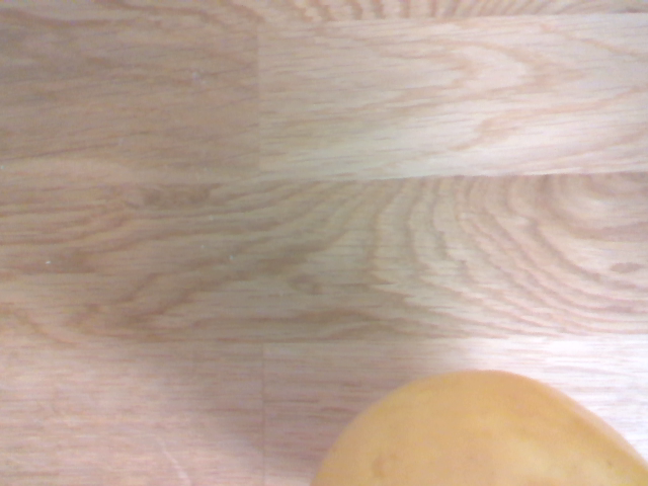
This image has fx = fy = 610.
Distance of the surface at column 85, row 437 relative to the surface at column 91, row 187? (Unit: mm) 76 millimetres
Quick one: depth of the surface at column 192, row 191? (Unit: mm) 186 millimetres
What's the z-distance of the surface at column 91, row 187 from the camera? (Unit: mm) 187 millimetres
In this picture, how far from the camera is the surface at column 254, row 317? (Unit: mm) 186 millimetres
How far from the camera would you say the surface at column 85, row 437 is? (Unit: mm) 187 millimetres
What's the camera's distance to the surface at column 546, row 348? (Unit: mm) 184 millimetres
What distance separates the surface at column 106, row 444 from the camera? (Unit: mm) 187 millimetres
